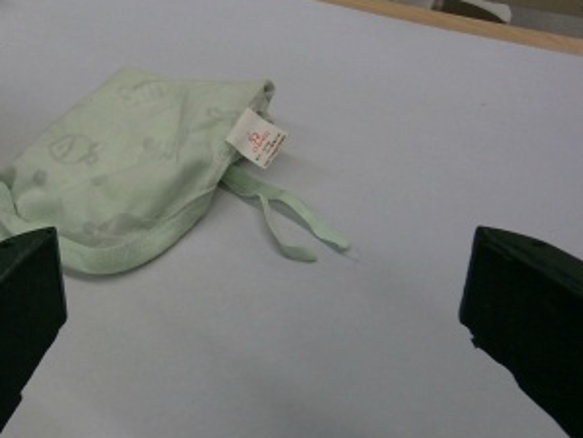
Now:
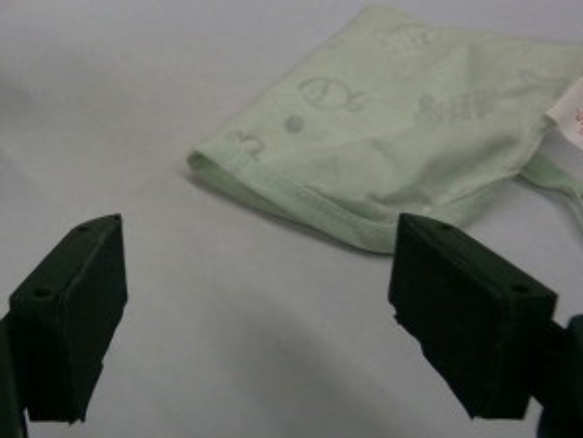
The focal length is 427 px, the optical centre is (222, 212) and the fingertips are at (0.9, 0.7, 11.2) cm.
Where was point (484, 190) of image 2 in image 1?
[188, 207]
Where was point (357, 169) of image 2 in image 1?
[84, 207]
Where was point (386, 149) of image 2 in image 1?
[114, 187]
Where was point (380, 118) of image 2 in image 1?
[112, 161]
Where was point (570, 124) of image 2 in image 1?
[245, 144]
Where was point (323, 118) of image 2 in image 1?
[65, 169]
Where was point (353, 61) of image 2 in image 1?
[97, 117]
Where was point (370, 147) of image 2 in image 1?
[101, 188]
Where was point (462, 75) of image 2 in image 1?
[177, 117]
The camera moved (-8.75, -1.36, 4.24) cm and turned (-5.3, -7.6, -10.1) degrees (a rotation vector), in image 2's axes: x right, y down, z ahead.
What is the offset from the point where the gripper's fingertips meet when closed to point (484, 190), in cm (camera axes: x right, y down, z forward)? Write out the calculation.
Match in image 1: (188, 207)
Lens distortion: small
Corrected for the turn = (188, 207) rotated by (5.3, 7.6, 10.1) degrees = (249, 167)
Disparity in x = 249 - 484 = -235 px
Pixels from centre = 249 - 222 = 27 px
Depth = (focal length * move right - pixels from centre * move ahead) / disparity = (427 * (-8.75) - 27 * 4.24) / (-235) = (-3736.25 - 114.48) / (-235) = -3850.73 / (-235) = 16.4 cm
Right of the camera = (x - centre x) * depth / focal length = (484 - 222) * 16.4 / 427 = 10.1 cm
Down from the camera = (y - centre y) * depth / focal length = (190 - 212) * 16.4 / 427 = -0.8 cm
Offset = (right, down, depth) - fingertips = (10.1, -0.8, 16.4) - (0.9, 0.7, 11.2) = (9.2, -1.5, 5.2) cm
Between the fingers? no
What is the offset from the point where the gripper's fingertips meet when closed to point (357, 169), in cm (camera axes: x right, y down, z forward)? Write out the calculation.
Match in image 1: (84, 207)
Lens distortion: small
Corrected for the turn = (84, 207) rotated by (5.3, 7.6, 10.1) degrees = (150, 150)
Disparity in x = 150 - 357 = -207 px
Pixels from centre = 150 - 222 = -72 px
Depth = (focal length * move right - pixels from centre * move ahead) / disparity = (427 * (-8.75) - (-72) * 4.24) / (-207) = (-3736.25 - (-305.28)) / (-207) = -3430.97 / (-207) = 16.6 cm
Right of the camera = (x - centre x) * depth / focal length = (357 - 222) * 16.6 / 427 = 5.2 cm
Down from the camera = (y - centre y) * depth / focal length = (169 - 212) * 16.6 / 427 = -1.7 cm
Offset = (right, down, depth) - fingertips = (5.2, -1.7, 16.6) - (0.9, 0.7, 11.2) = (4.3, -2.4, 5.4) cm
Between the fingers? no
